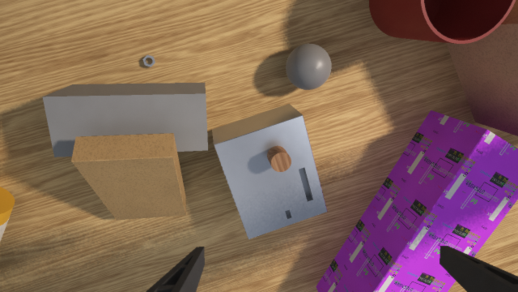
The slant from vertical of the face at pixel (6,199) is 0 deg.
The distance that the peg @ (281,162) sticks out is 18 mm.
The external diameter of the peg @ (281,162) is 18 mm.
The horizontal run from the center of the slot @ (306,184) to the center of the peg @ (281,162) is 44 mm.
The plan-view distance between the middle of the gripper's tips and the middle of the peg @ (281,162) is 18 mm.
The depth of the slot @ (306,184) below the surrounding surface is 9 mm.
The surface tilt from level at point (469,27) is 88 deg.
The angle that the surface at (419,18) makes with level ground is 89 deg.
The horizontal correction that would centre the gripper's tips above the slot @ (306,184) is 61 mm.
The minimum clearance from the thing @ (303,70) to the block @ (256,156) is 20 mm.
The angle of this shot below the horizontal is 69 deg.
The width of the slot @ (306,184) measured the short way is 6 mm.
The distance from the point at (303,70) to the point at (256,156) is 88 mm.
